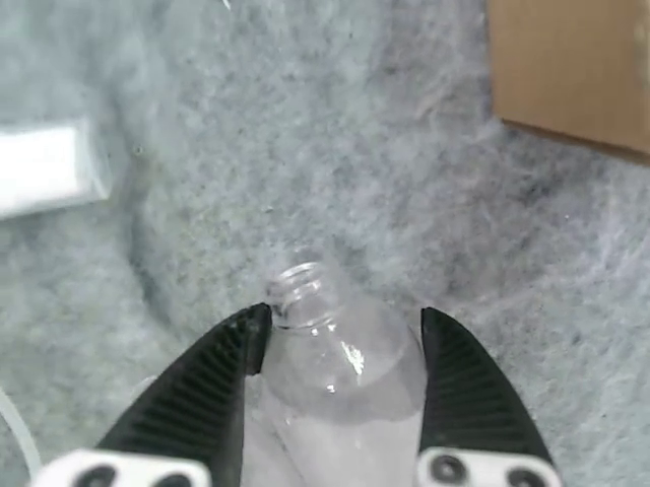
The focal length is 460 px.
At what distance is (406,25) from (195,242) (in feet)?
0.267

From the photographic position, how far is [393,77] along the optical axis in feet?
0.403

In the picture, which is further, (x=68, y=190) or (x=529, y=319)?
(x=529, y=319)

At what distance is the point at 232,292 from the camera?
0.135 m

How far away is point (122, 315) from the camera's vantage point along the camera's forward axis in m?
0.132

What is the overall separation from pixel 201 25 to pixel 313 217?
56 millimetres

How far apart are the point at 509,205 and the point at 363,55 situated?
0.206 feet

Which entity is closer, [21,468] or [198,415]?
[198,415]

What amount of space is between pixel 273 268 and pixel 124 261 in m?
0.041

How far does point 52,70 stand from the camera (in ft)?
0.358

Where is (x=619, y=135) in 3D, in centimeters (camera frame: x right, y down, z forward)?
(5.3, -2.0, 8.5)

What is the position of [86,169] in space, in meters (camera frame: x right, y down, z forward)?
(-0.060, -0.018, 0.112)

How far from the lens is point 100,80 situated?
0.112 metres

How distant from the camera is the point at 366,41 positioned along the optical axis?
0.119 meters

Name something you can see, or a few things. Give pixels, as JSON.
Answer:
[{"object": "open-necked bottle", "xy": [339, 365]}]

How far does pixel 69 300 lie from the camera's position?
0.129 metres

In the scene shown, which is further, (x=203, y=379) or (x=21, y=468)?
(x=21, y=468)

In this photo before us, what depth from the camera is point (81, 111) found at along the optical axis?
0.371ft
